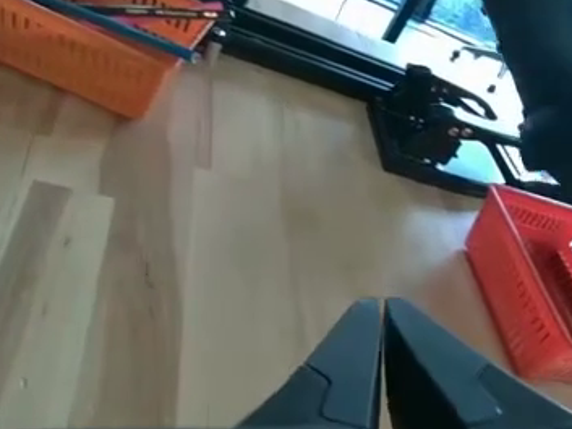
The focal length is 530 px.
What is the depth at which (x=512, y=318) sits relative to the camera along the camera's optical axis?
1.156ft

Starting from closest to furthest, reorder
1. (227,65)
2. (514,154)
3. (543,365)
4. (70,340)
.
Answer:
1. (70,340)
2. (543,365)
3. (227,65)
4. (514,154)

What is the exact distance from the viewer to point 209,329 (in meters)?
0.279

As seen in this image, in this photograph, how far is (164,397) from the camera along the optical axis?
0.244m

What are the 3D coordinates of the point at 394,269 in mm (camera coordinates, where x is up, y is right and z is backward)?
(-39, 78, -370)

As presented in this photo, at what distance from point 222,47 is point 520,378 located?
0.373 metres

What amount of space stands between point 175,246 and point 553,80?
0.259m

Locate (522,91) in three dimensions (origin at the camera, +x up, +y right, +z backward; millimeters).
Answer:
(83, 161, -344)

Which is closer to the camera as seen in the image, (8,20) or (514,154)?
(8,20)

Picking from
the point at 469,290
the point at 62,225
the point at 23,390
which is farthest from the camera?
the point at 469,290

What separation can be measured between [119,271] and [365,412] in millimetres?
242

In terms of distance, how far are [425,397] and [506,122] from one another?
18.08 inches

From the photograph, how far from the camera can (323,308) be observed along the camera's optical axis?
319 millimetres

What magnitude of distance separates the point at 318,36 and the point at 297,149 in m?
0.191

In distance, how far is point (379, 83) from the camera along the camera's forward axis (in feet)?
1.789

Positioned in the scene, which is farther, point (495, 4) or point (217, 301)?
point (495, 4)

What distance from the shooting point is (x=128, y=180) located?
33.3 centimetres

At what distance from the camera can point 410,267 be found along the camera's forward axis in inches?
14.92

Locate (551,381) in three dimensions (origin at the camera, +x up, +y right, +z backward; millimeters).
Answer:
(-117, 186, -348)

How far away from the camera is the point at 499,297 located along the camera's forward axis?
369 mm

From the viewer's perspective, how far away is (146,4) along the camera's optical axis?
419 mm

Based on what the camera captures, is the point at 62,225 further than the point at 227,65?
No

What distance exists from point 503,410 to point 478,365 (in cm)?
1.3
